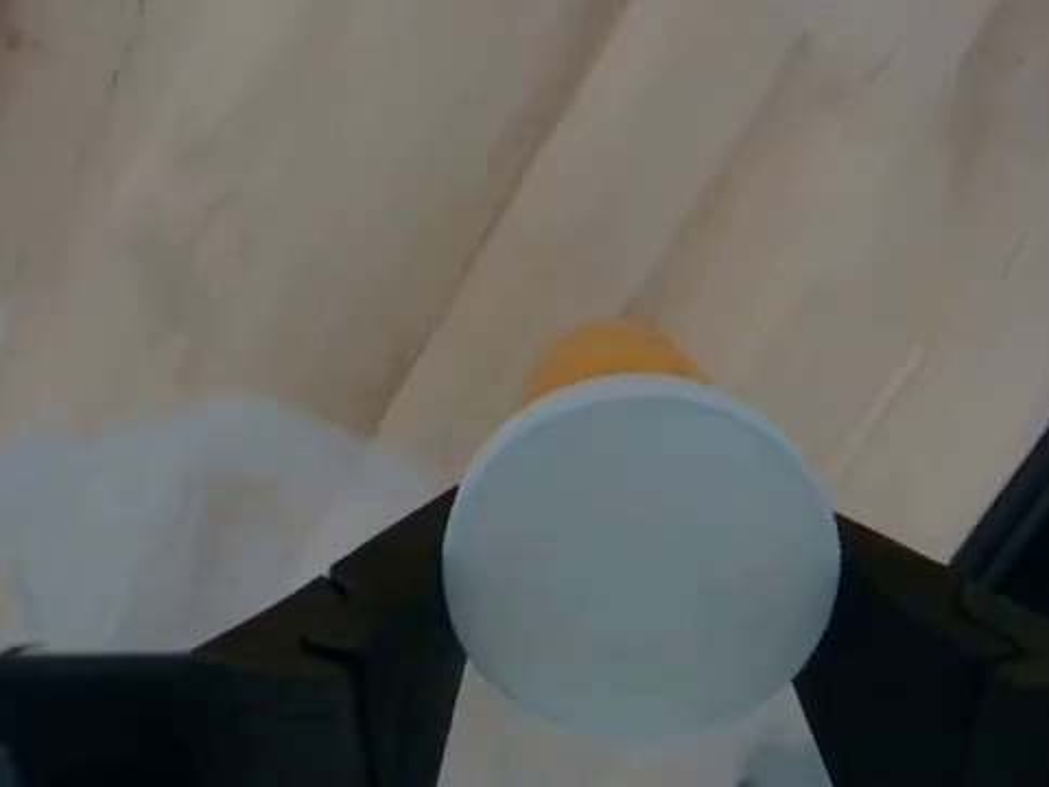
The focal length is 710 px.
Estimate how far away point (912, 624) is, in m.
0.066
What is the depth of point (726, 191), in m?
0.223
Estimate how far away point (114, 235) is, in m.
0.200
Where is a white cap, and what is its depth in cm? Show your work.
Position in the image: (641, 547)
Endpoints: (485, 444), (798, 668)
Apparent size = √((798 − 485)² + (668 − 444)²) = 385 px
Actual size ≈ 4.5 cm
Distance from the camera = focal length × actual size ÷ apparent size = 710 × 4.5 ÷ 385 = 8.3 cm
